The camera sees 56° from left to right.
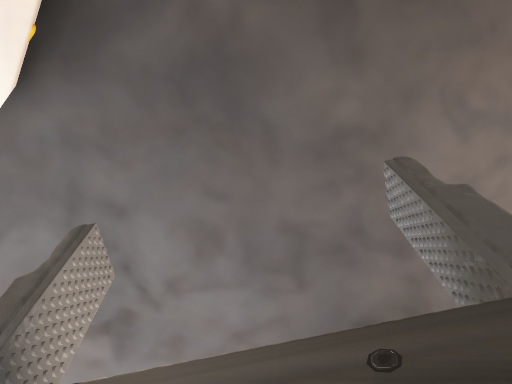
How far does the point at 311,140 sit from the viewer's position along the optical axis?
0.237 meters

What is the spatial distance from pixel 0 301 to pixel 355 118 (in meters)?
0.170

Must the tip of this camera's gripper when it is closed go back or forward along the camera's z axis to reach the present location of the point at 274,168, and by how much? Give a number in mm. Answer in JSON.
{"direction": "forward", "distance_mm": 56}

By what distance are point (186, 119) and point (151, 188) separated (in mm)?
40

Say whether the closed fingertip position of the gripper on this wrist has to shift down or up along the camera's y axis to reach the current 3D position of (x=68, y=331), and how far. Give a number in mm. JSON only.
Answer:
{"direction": "down", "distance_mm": 31}

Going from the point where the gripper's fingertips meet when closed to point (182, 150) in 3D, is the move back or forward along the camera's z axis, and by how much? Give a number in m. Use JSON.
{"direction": "forward", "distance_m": 0.052}

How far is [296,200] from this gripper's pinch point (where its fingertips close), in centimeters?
6.8

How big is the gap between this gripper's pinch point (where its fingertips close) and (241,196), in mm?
61

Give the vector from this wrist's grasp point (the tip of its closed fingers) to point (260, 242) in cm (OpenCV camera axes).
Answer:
(0.7, 1.6, 7.0)

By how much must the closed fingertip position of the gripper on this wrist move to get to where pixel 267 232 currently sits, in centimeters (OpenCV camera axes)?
(1.1, 1.1, 6.8)

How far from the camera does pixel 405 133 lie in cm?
23.7

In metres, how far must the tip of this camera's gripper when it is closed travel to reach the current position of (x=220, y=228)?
0.068

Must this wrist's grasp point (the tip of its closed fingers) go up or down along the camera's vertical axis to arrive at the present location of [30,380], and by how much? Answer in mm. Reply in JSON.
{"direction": "down", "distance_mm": 37}

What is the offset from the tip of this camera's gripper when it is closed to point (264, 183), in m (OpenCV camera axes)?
(0.009, -0.015, 0.059)

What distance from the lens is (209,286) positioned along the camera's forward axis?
26.3 centimetres

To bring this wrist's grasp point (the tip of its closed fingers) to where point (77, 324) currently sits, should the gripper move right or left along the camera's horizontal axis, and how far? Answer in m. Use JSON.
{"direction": "left", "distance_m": 0.052}

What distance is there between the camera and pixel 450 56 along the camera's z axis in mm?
226

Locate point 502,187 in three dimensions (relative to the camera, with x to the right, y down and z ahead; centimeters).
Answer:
(12.8, -0.2, 24.8)

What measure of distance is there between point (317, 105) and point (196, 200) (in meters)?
0.077

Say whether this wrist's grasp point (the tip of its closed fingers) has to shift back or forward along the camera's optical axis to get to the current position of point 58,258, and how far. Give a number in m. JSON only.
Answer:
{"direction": "back", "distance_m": 0.029}
